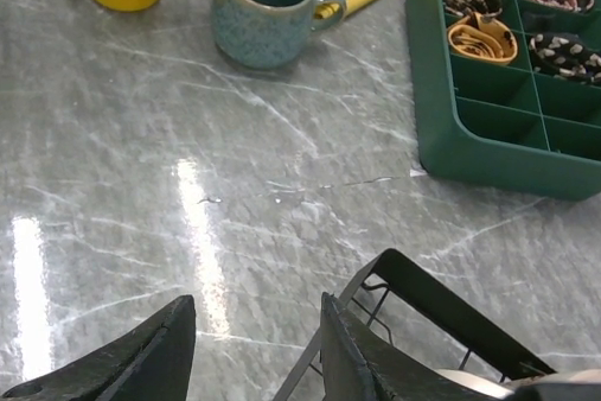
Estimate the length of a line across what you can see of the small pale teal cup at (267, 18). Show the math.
True size: about 14.4 cm
Edges: (211, 18), (343, 18)
Size in the image = 343 - 211 = 132 px
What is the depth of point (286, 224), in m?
0.45
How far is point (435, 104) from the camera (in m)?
0.48
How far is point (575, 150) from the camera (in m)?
0.53
